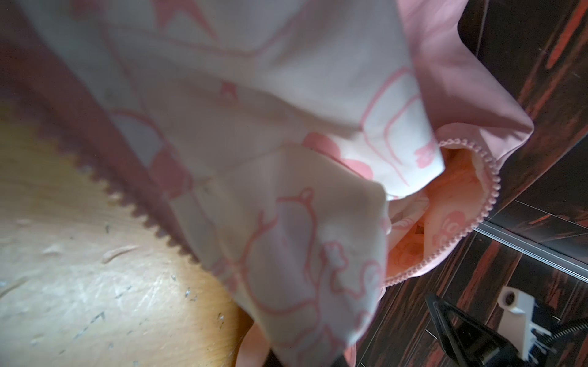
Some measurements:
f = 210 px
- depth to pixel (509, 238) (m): 0.61
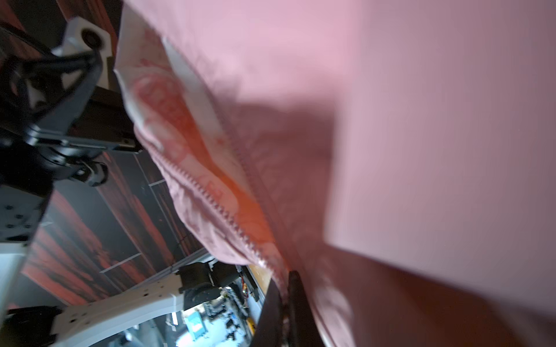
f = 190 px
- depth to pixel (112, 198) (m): 0.57
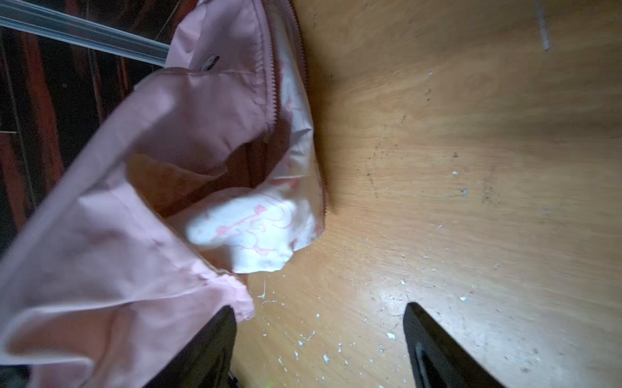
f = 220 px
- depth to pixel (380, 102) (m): 0.19
